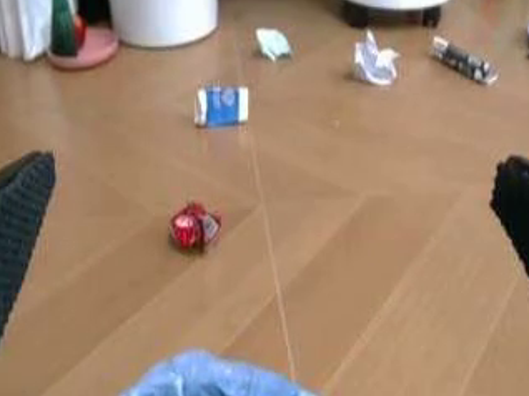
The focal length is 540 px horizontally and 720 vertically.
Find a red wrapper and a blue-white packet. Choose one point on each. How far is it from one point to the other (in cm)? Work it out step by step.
Red wrapper: at (193, 228), depth ≈ 91.3 cm
Blue-white packet: at (222, 105), depth ≈ 125.3 cm
Difference across the image ≈ 18.8 cm
Depth difference = 125.3 - 91.3 = 34.0 cm
Straight-line distance = √(difference across the image² + depth difference²) = √(18.8² + 34.0²) = 38.9 cm
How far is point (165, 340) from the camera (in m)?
0.79
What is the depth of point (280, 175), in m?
1.10
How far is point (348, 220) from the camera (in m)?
0.98
